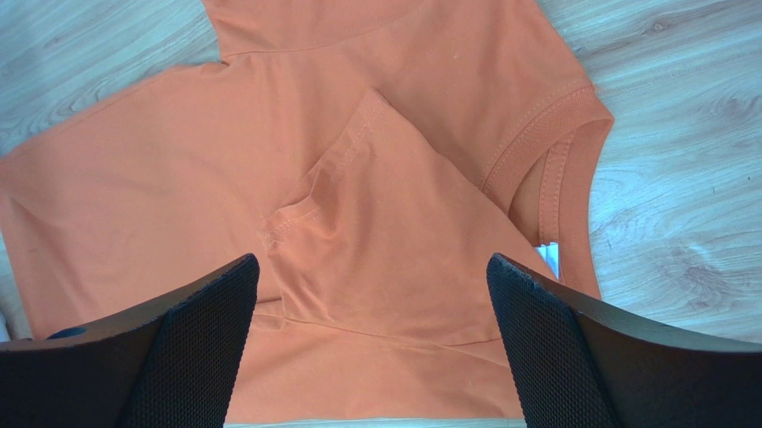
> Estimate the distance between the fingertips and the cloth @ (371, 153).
The distance separating the cloth @ (371, 153) from the fingertips is 14.2 cm.
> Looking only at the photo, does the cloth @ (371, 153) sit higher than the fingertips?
Yes.
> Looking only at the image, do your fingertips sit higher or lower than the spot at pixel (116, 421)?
In the image, the fingertips appear higher than the spot at pixel (116, 421).
